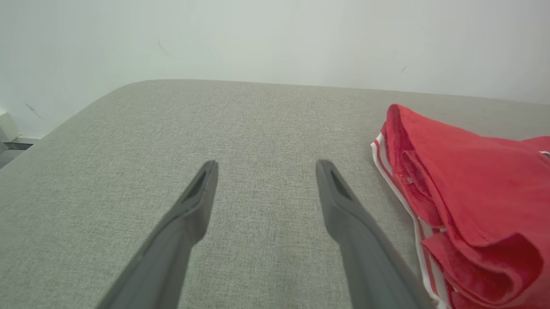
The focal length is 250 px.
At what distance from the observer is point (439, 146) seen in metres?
0.222

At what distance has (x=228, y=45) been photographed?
22.89 inches

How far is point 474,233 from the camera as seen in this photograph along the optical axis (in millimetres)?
152

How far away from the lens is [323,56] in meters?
0.592

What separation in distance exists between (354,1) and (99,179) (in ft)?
1.891

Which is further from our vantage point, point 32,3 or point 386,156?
point 32,3

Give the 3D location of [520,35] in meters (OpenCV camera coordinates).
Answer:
(0.553, -0.270, 0.545)

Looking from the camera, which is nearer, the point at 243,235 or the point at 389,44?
the point at 243,235

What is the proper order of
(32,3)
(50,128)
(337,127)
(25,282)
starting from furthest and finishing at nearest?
(50,128)
(32,3)
(337,127)
(25,282)

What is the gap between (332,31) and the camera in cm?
56.3

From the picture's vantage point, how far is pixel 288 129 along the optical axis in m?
0.300

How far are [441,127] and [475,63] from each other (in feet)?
1.649

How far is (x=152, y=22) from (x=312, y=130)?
0.499 meters

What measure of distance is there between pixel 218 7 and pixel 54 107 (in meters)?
0.568

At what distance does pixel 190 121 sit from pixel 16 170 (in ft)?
0.642

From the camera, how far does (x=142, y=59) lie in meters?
0.597

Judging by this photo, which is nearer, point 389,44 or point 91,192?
point 91,192

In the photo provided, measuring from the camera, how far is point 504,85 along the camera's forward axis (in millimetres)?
606

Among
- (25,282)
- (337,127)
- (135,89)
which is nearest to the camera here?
(25,282)

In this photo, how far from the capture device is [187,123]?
12.10 inches

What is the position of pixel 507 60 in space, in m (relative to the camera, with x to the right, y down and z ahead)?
(0.548, -0.222, 0.575)

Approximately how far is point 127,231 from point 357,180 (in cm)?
20.3

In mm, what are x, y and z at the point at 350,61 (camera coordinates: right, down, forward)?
(180, -223, 595)
